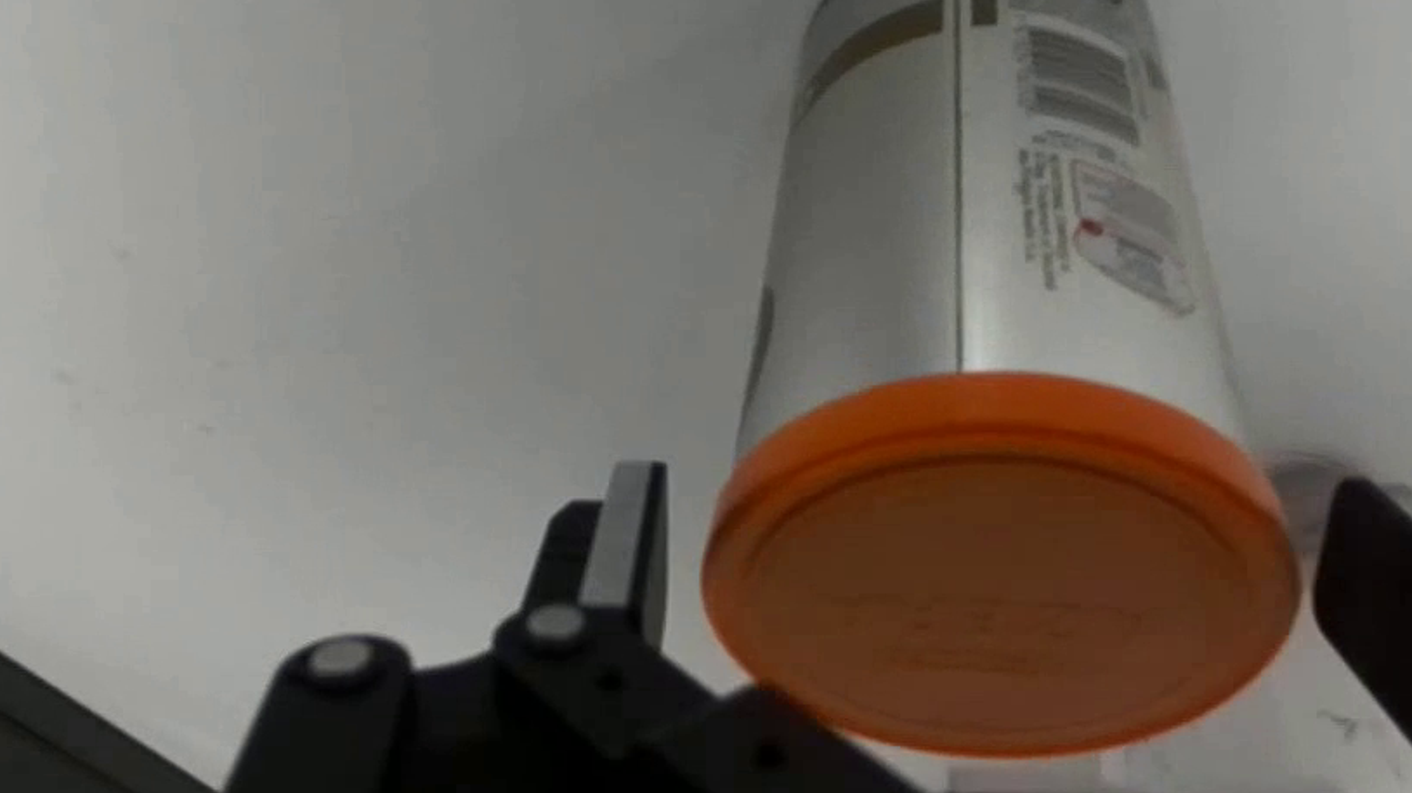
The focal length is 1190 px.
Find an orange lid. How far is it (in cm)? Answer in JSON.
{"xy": [1000, 566], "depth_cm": 14.5}
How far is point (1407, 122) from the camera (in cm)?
24.4
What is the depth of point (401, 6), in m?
0.257
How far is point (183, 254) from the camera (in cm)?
32.2
